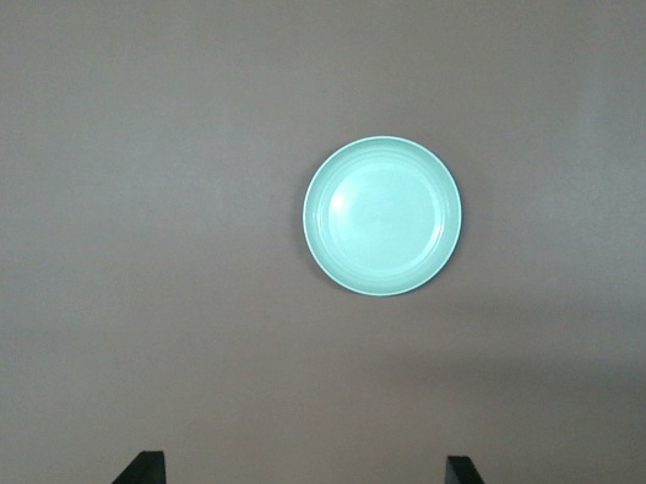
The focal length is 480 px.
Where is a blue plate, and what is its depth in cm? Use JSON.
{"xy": [383, 215], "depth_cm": 62.2}
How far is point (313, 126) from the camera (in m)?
0.614
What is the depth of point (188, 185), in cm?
63.2
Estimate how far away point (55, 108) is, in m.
0.624
